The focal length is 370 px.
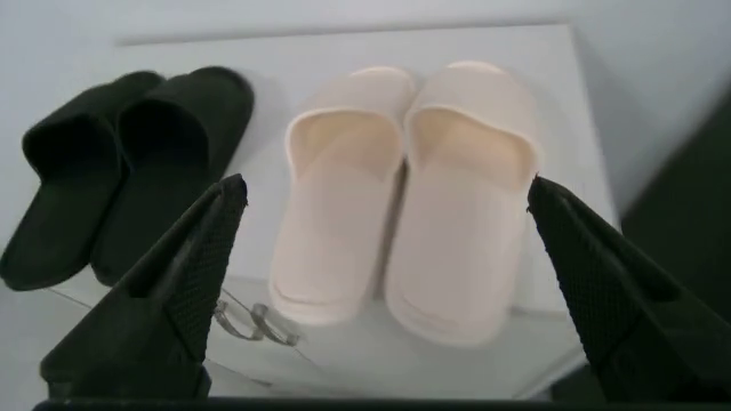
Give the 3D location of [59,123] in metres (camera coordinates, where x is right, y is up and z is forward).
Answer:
(-0.279, 0.074, 0.339)

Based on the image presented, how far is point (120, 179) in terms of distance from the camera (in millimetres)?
355

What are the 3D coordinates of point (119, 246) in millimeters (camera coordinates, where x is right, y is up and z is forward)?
(-215, -37, 326)

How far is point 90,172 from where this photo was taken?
35.9 cm

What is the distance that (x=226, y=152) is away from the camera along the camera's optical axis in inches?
14.09

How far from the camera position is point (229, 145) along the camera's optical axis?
0.361 metres

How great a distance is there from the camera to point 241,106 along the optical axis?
37.9 cm

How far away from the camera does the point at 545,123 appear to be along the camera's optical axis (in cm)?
32.7

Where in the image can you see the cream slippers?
(458, 171)

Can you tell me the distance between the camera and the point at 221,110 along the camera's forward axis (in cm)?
35.2

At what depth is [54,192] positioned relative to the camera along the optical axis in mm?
354
